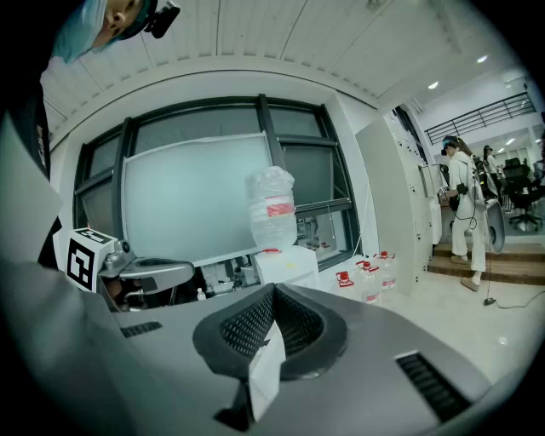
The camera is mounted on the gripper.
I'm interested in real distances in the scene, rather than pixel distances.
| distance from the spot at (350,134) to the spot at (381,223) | 1.18 m |
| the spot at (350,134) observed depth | 1.35 m |
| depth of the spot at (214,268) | 1.22 m |
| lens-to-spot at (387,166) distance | 1.03 m |
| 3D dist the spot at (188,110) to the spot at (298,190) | 1.73 m |
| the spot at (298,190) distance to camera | 1.51 m |
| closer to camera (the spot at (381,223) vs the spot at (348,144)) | The spot at (381,223) |
